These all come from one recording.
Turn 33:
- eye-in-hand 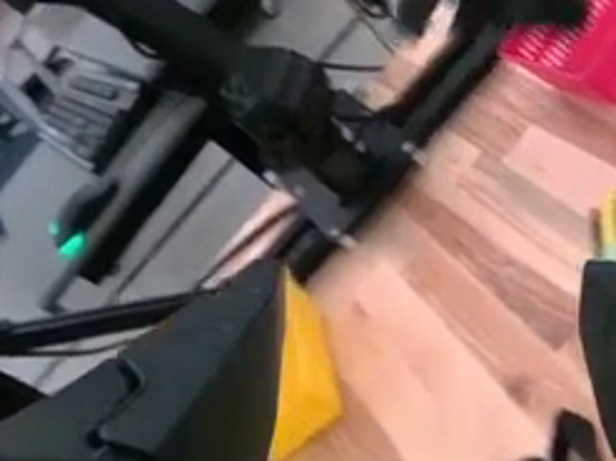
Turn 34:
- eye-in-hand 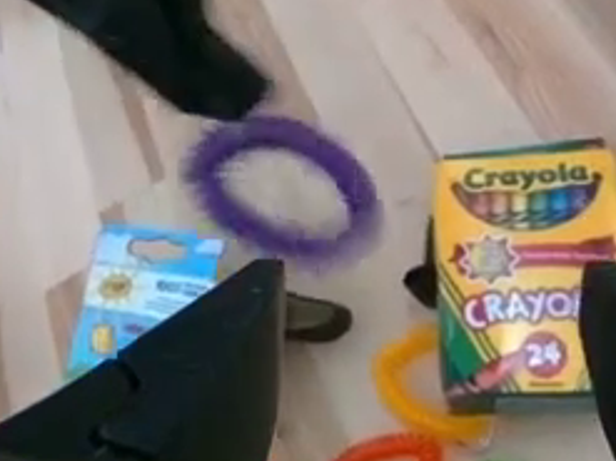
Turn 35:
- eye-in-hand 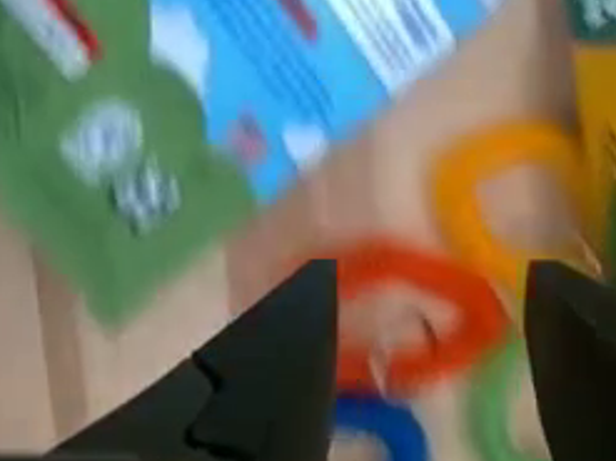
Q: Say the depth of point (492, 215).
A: 21.5 centimetres
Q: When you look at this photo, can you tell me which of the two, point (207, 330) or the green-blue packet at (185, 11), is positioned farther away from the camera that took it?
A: Point (207, 330)
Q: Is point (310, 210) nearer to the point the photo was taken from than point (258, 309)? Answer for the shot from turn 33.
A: Nope
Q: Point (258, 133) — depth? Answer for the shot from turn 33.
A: 74.2 centimetres
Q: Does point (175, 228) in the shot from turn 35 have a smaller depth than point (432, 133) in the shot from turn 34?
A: Yep
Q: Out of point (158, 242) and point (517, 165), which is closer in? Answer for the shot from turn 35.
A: Point (158, 242)
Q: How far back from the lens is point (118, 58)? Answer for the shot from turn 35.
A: 15.5 centimetres
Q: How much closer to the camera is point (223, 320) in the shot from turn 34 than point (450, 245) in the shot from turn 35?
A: 12.7 centimetres
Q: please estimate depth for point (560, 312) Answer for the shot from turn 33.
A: 56.5 centimetres
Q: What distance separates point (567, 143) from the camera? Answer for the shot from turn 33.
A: 64.8 centimetres
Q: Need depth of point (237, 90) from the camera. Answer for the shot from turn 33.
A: 72.5 centimetres
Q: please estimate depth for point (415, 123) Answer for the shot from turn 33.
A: 80.0 centimetres
